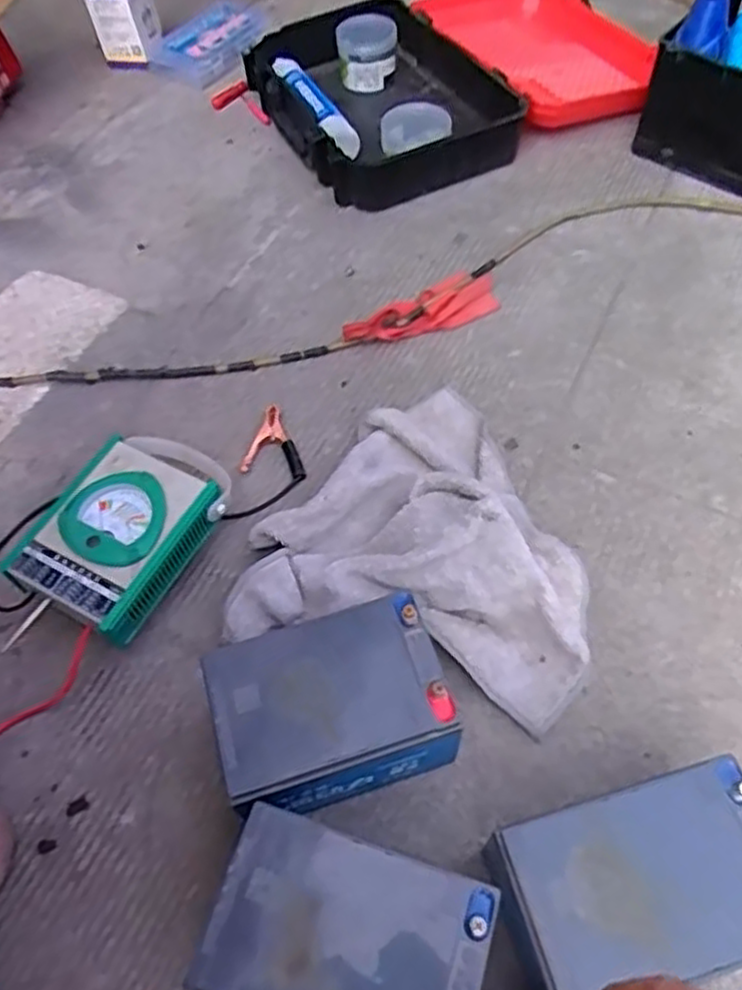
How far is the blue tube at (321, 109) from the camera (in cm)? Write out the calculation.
Edge pixels: (278, 57), (359, 154)
Physical size ≈ 16.1 cm
Size in the image = sqrt((359 - 278)^2 + (154 - 57)^2) = 126 px
Focal length ≈ 730 px
Distance = focal length * physical size / size in the image = 730 * 16.1 / 126 = 93.3 cm
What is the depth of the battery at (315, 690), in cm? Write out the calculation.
Edge pixels: (218, 745), (443, 673)
Physical size ≈ 16.2 cm
Size in the image = sqrt((443 - 218)^2 + (745 - 673)^2) = 236 px
Distance = focal length * physical size / size in the image = 730 * 16.2 / 236 = 50.1 cm
